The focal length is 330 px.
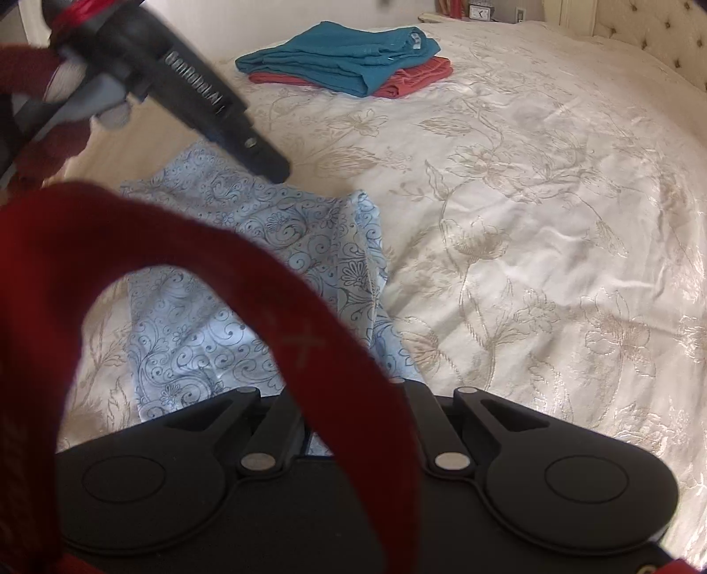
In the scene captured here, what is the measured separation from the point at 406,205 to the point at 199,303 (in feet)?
0.589

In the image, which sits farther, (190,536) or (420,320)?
(420,320)

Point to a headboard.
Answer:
(653, 35)

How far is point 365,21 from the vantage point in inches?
47.42

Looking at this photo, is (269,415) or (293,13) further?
(293,13)

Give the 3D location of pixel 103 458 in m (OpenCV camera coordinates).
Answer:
(-0.052, 0.034, 0.046)

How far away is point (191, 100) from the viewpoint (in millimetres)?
113

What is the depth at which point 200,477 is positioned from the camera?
49 mm

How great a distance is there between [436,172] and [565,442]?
0.266 metres

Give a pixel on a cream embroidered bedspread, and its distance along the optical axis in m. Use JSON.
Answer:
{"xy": [530, 220], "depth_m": 0.244}

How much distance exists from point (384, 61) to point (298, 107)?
0.141 metres

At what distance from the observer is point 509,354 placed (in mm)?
187

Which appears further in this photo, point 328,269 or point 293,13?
point 293,13

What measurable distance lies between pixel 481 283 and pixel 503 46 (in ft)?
2.519

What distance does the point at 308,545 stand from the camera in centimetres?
3.8

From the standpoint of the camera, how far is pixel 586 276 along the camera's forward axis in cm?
21.0

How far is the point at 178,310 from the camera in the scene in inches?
8.54

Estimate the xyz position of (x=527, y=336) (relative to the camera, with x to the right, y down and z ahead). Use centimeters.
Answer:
(11.0, 2.9, 19.2)

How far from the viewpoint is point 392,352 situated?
18.0cm

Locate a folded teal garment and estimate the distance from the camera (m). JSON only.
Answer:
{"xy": [345, 55], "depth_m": 0.392}

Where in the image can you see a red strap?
(309,335)
